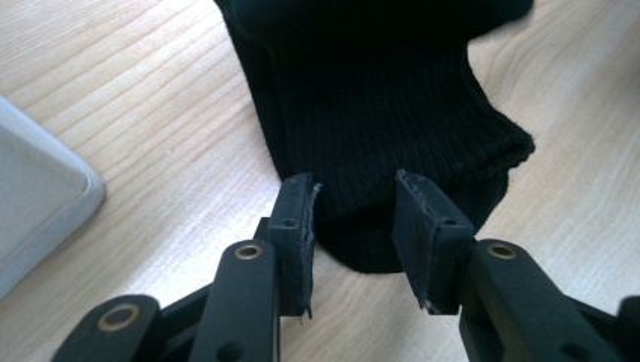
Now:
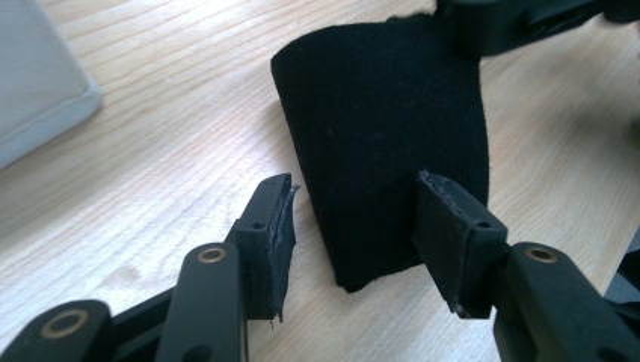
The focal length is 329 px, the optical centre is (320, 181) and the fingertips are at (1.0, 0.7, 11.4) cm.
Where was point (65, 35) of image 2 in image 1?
[65, 124]
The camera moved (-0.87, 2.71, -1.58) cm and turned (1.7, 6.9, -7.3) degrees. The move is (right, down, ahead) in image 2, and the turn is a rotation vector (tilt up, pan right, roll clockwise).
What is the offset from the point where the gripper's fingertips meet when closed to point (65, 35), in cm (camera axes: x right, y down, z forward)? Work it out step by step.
Match in image 1: (65, 124)
Lens distortion: small
Without the rotation = (65, 124) rotated by (-1.7, -6.9, 7.3) degrees = (7, 91)
Parallax in x = 7 - 65 = -58 px
Pixels from centre = 7 - 320 = -313 px
Depth = (focal length * move right - pixels from centre * move ahead) / parallax = (329 * (-0.87) - (-313) * (-1.58)) / (-58) = (-286.23 - 494.54) / (-58) = -780.77 / (-58) = 13.5 cm
Right of the camera ~ -10.6 cm
Down from the camera ~ -6.1 cm
From the fingertips = (right, down, depth) - fingertips = (-10.6, -6.1, 13.5) - (1.0, 0.7, 11.4) = (-11.6, -6.8, 2.1) cm
Is that point where the fingertips would close? no
